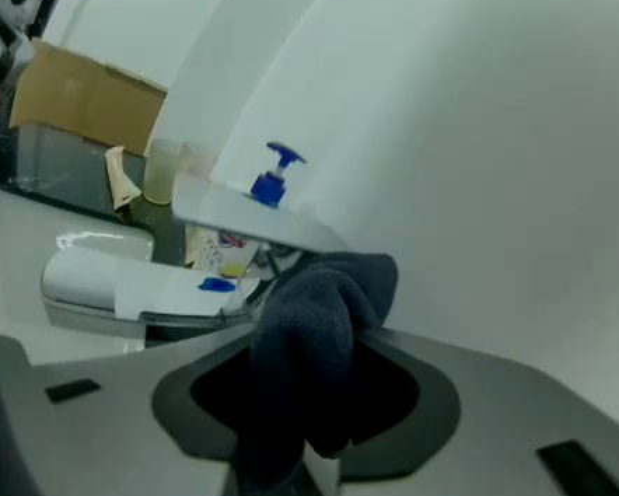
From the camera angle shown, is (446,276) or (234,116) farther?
(234,116)

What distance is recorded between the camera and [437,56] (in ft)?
0.437

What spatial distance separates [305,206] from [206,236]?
11.6 cm

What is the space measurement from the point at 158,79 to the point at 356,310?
0.961 m

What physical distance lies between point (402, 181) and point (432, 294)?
0.288 feet

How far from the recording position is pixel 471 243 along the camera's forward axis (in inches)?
4.41

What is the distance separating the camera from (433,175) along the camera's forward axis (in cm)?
13.5

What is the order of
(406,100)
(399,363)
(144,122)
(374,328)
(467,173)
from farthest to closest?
(144,122), (406,100), (467,173), (374,328), (399,363)

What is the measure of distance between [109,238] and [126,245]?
26 millimetres

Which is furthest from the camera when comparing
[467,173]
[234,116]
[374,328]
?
[234,116]

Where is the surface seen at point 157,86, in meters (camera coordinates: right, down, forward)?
(-0.564, -0.580, 0.537)

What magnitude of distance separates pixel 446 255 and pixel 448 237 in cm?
1.2

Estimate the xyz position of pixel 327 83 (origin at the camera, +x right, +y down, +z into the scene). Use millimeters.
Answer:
(27, -237, 252)

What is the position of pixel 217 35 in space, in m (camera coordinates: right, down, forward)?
(-0.224, -0.509, 0.338)

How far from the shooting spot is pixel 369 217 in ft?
0.568

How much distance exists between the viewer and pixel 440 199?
130 millimetres

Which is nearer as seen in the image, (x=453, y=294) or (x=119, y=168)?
(x=453, y=294)

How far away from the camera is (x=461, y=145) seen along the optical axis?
0.395 ft

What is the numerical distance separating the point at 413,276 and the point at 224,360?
12.3 cm

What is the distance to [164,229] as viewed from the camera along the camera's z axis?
0.293m

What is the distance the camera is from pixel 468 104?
11.6 centimetres

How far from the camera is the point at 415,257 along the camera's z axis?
0.139 meters
